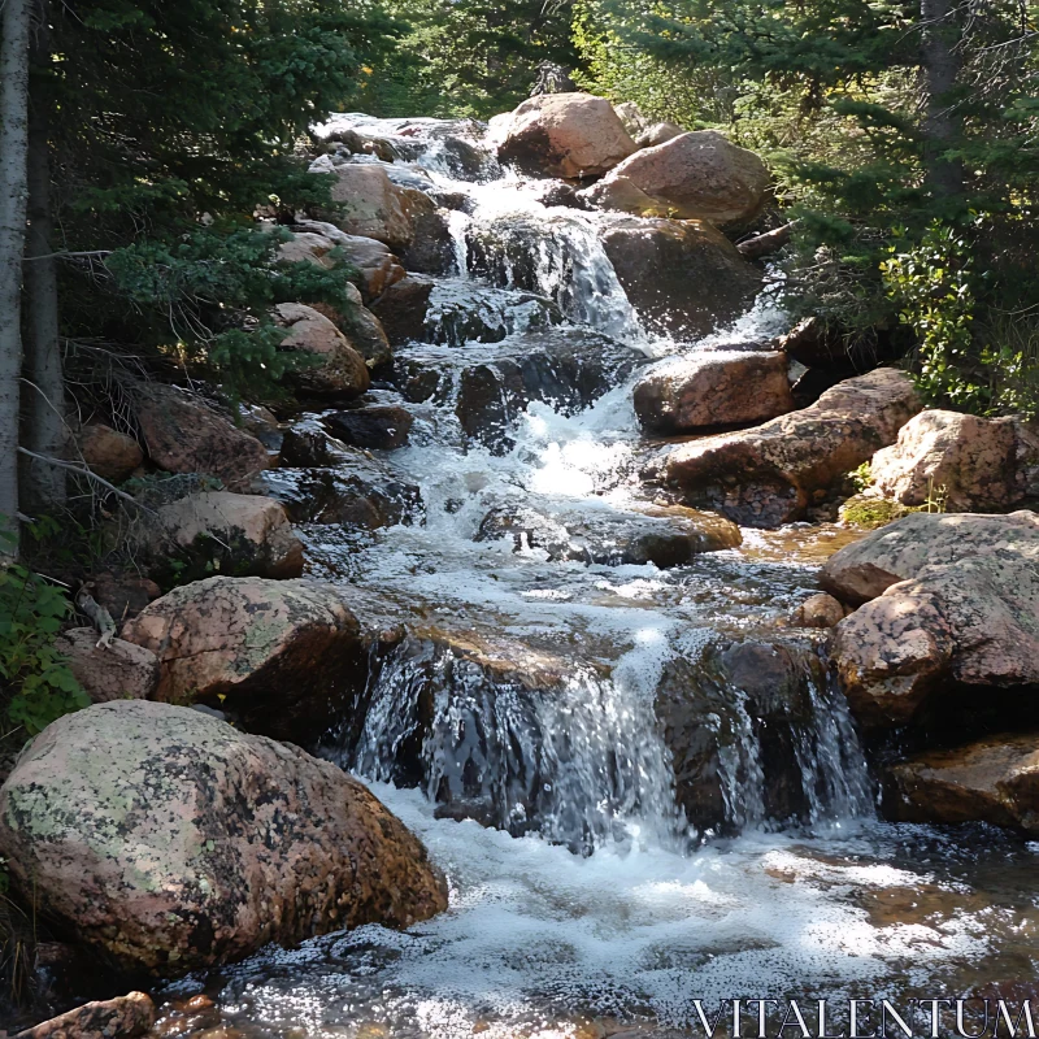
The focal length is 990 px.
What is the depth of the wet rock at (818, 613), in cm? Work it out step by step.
Endpoints: (791, 615), (845, 615)
Real span ≈ 34.3 cm
Span in pixels = 845 − 791 = 54 px
Depth = focal length × real span / span in pixels = 990 × 34.3 / 54 = 628.8 cm
